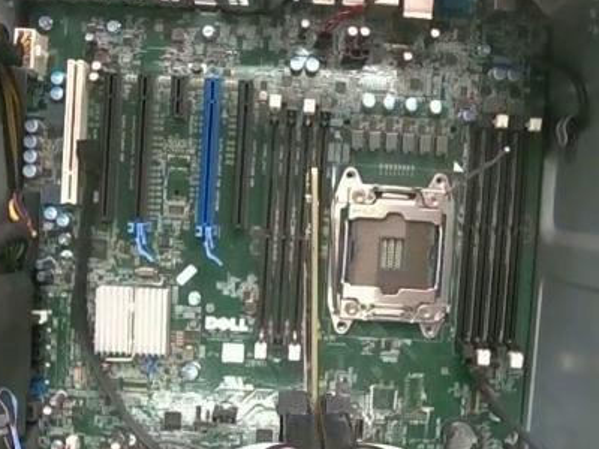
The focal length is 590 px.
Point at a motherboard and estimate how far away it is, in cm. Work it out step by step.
Location: (391, 246)
Opposite edges: (43, 222), (535, 236)
Span in the image = sqrt((535 - 43)^2 + (236 - 222)^2) = 492 px
Physical span ≈ 30.6 cm
Depth = focal length * physical span / span in the image = 590 * 30.6 / 492 = 36.7 cm
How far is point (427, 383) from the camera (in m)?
0.375
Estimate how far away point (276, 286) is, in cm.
36.8
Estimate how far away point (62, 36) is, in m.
0.362
